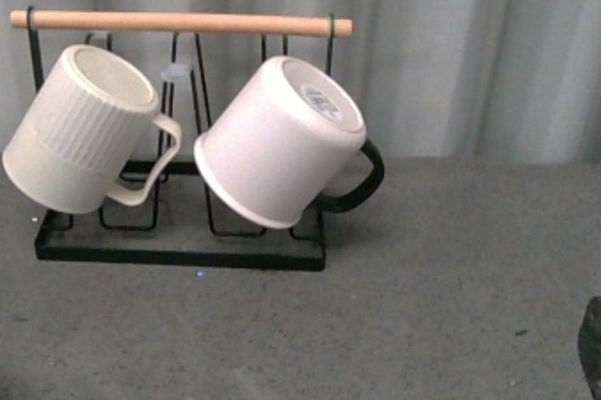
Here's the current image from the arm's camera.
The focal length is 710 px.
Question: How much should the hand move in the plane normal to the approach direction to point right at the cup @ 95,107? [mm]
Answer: left 88, then down 134

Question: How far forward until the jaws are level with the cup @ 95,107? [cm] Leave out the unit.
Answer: 33.8

